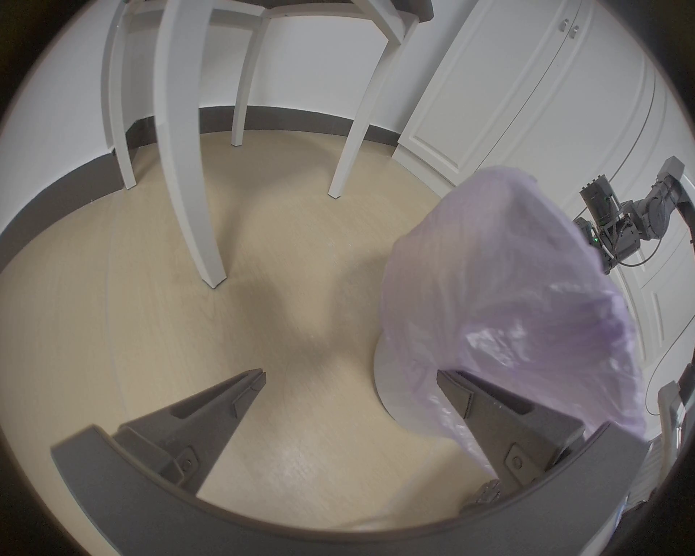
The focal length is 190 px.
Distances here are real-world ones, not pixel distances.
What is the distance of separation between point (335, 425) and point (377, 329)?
0.469 ft

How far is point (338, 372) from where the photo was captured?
219 mm

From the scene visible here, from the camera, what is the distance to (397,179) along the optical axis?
2.238 ft

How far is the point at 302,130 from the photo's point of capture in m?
0.669

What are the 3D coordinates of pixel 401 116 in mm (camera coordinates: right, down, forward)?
(323, -976, 870)

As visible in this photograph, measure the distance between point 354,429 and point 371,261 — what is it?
27.1cm

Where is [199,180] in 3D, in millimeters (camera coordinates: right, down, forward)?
(-118, -79, 114)

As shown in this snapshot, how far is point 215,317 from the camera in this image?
0.652 feet

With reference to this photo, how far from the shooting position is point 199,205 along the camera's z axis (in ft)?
0.424

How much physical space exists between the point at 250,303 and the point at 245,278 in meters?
0.040

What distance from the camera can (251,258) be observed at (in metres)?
0.263

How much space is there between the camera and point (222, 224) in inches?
10.86

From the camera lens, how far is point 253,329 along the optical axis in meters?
0.209

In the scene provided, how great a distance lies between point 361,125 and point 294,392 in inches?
17.70

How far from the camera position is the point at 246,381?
0.247ft

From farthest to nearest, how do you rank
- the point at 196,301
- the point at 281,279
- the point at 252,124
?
the point at 252,124 > the point at 281,279 > the point at 196,301

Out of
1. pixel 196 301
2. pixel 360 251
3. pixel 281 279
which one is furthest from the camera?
pixel 360 251

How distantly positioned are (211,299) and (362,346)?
21.0cm

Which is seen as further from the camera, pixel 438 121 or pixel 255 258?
pixel 438 121

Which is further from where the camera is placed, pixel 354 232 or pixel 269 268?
pixel 354 232

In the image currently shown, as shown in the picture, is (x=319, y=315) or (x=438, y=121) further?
(x=438, y=121)

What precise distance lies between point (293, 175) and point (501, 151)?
74.5 cm

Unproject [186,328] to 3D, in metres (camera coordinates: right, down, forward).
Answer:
(-0.191, 0.057, 0.177)
